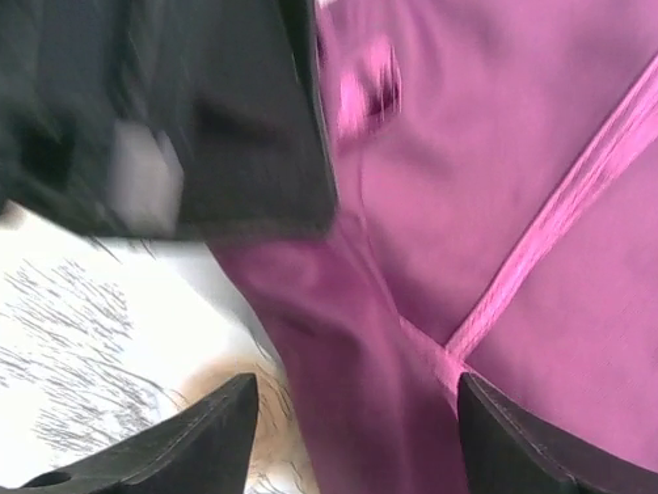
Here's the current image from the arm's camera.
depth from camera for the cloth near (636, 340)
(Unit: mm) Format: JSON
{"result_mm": 172}

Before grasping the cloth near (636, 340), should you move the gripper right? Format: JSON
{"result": true}

